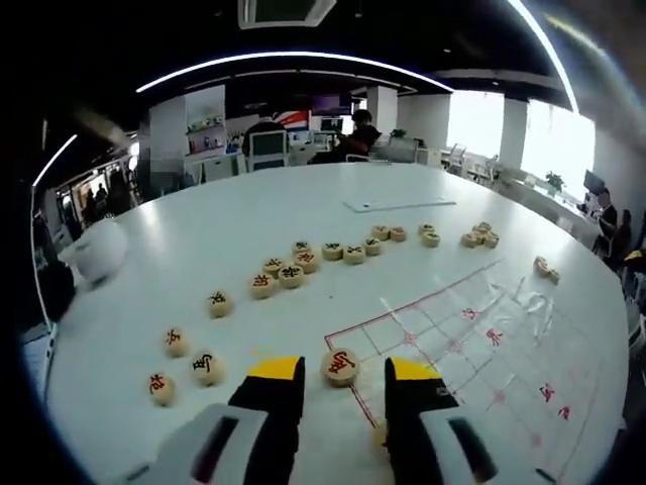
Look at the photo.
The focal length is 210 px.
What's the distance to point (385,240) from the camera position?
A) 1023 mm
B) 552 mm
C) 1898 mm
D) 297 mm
D) 297 mm
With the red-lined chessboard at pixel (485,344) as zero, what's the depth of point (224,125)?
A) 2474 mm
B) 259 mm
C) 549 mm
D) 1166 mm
A) 2474 mm
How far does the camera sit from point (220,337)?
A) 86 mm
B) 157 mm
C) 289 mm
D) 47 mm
B) 157 mm
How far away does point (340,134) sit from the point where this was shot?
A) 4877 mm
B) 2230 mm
B) 2230 mm
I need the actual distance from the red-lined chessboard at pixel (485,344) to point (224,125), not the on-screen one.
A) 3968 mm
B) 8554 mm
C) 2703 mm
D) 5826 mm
A) 3968 mm
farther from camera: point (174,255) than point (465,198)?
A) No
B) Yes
A) No
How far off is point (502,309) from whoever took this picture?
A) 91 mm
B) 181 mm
B) 181 mm
